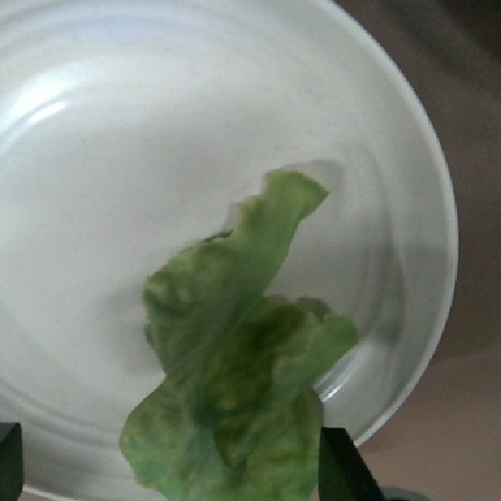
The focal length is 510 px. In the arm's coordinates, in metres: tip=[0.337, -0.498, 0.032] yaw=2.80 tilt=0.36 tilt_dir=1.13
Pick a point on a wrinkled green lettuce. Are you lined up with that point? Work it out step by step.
Wrinkled green lettuce: pixel (223, 437)
Spot straight below the gripper: (171, 449)
Gap right in the image ≈ 0.017 m
Gap up in the image ≈ 0.007 m
Image right, in the arm's axes = (cos(yaw), sin(yaw)) = (cos(2.80), sin(2.80)) = (-0.942, 0.335)
Image up, in the arm's axes = (-sin(yaw), cos(yaw)) = (-0.335, -0.942)
Move = gap right * image right + gap up * image up = 0.017 * (-0.942, 0.335) + 0.007 * (-0.335, -0.942) = (-0.018, -0.001) m
Target = tip + move = (0.337, -0.498) + (-0.018, -0.001) = (0.319, -0.499) m
Distance to move = sqrt((-0.018)^2 + (-0.001)^2) = 0.018 m
Lined up (within 0.02 m)? 0.018 < 0.02, so yes
